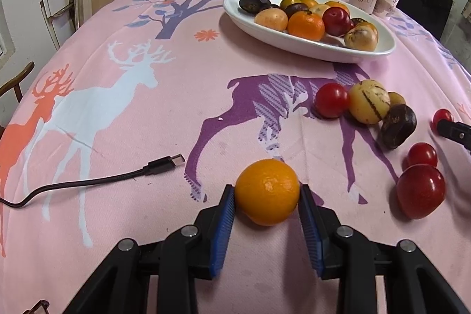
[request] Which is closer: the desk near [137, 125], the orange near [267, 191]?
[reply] The orange.
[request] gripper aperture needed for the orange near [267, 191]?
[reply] 3.4 centimetres.
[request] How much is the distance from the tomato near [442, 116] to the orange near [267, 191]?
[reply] 21.8 centimetres.
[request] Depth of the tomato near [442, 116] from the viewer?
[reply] 17.9 centimetres.
